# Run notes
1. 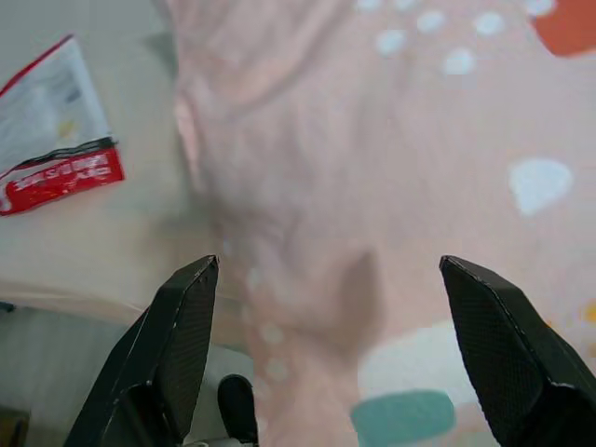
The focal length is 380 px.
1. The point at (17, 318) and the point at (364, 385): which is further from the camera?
the point at (17, 318)
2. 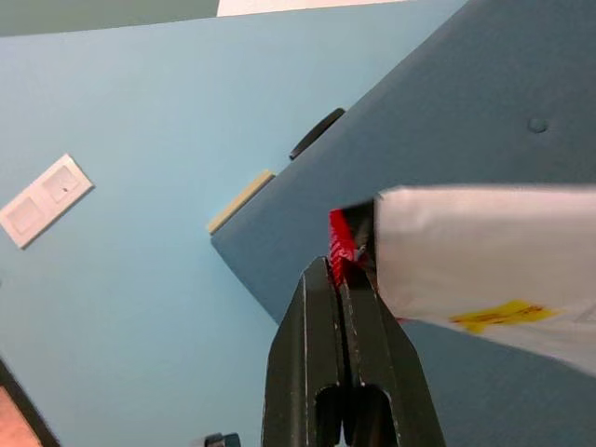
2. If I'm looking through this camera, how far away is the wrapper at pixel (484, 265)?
9.9cm
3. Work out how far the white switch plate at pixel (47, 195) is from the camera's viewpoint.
68.7cm
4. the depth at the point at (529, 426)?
43.4cm
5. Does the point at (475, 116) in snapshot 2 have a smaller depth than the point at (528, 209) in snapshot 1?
nope
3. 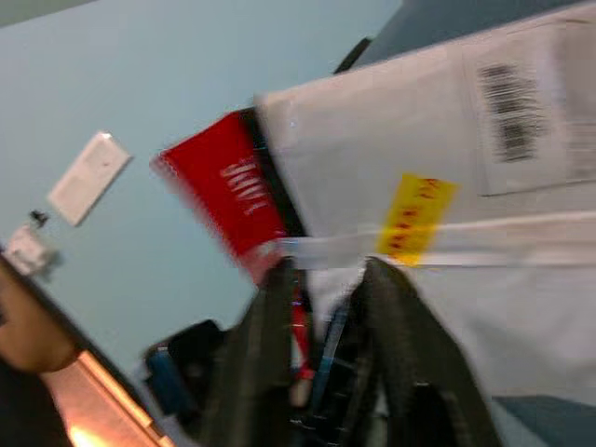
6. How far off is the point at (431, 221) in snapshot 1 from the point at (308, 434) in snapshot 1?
12.9cm
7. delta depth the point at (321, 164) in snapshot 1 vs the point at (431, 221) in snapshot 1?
2.6cm
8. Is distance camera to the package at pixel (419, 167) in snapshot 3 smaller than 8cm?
nope
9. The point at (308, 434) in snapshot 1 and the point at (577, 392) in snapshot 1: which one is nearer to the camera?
the point at (577, 392) in snapshot 1
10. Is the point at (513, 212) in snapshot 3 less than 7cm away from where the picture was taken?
nope
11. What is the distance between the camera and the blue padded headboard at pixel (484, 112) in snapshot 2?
56.0cm
